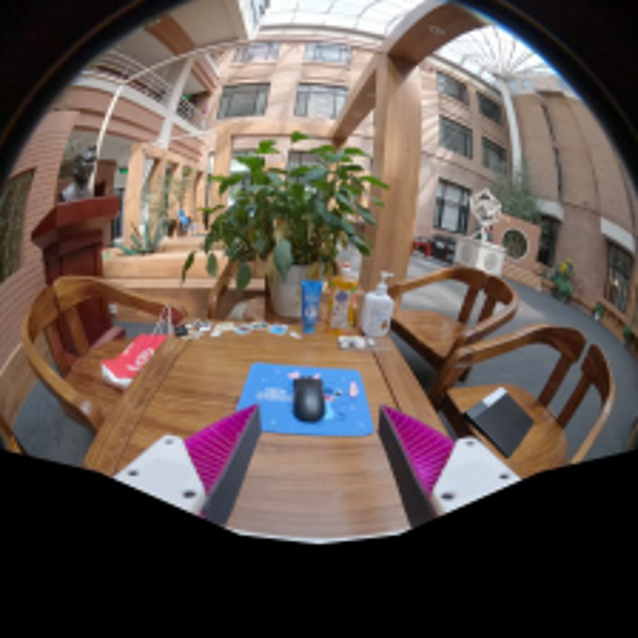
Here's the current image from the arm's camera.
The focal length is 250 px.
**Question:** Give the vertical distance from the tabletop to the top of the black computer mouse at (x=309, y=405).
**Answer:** around 5 cm

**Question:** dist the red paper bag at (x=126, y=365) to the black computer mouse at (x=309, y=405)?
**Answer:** around 69 cm

